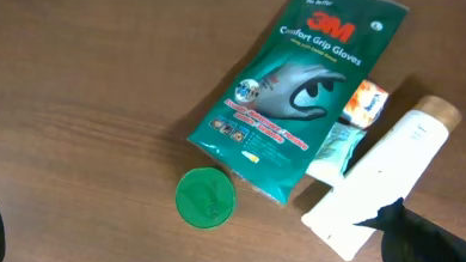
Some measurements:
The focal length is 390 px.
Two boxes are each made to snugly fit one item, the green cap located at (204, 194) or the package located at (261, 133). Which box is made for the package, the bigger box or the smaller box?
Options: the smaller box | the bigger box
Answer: the bigger box
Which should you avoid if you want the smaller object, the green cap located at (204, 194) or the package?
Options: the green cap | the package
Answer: the package
